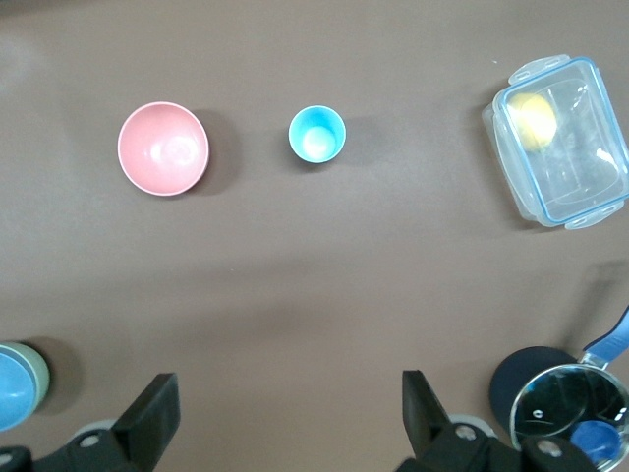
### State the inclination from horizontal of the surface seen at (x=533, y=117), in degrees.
8

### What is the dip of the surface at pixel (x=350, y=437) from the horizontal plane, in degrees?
0

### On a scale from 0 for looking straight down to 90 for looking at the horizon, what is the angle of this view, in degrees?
6

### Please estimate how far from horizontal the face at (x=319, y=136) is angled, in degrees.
5

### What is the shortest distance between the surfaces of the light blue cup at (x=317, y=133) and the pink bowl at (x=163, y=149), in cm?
12.6

